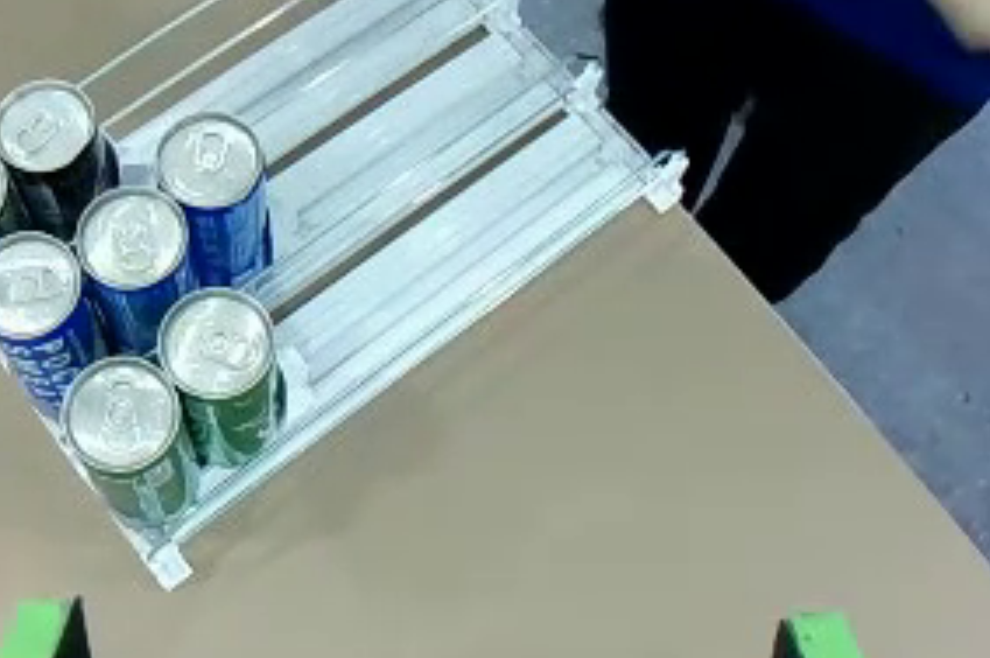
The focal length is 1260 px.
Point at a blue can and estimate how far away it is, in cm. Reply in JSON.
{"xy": [134, 236], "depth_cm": 56.2}
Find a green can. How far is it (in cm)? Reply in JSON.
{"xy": [218, 341], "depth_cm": 54.8}
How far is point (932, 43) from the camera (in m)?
0.786
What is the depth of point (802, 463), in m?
0.693
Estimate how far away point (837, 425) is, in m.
0.703
